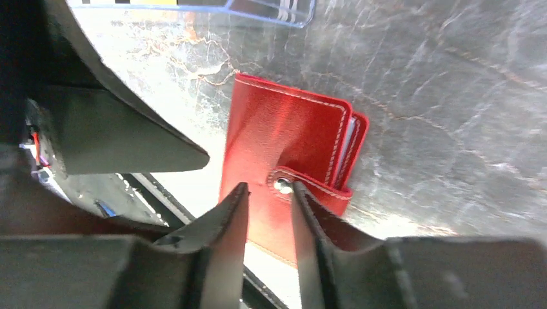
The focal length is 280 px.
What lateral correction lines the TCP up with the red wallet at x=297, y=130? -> 1.4 centimetres to the right
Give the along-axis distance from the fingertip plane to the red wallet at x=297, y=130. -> 2.1 centimetres
